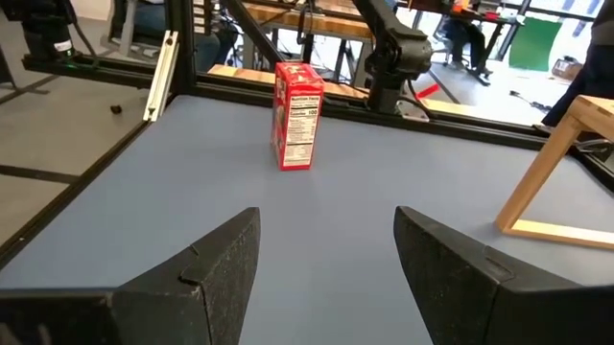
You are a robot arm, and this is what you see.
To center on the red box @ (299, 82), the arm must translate left.
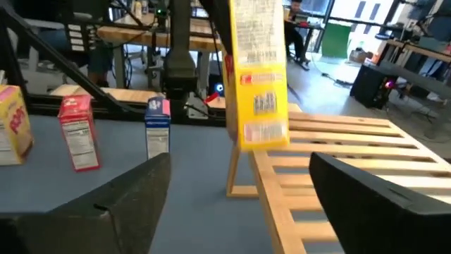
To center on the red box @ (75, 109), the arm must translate left.
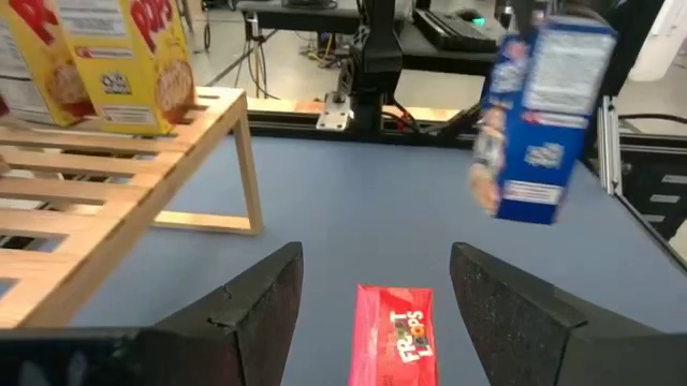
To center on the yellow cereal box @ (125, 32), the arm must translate left.
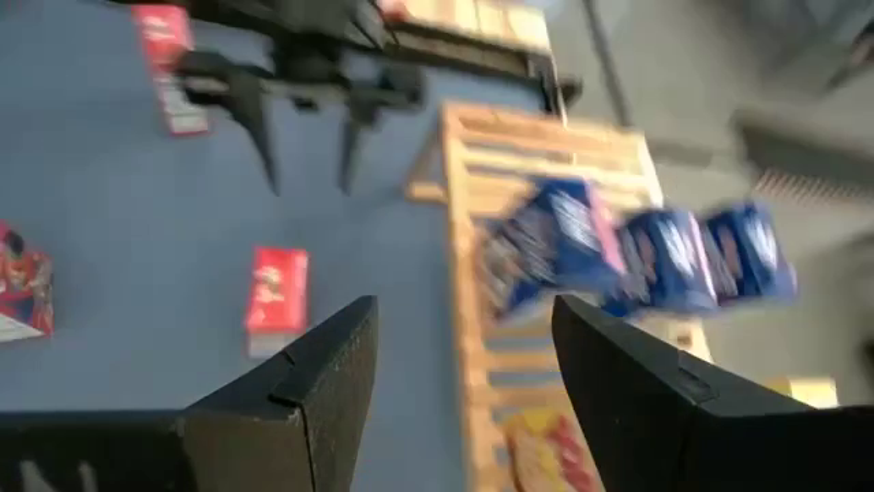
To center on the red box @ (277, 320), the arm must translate left.
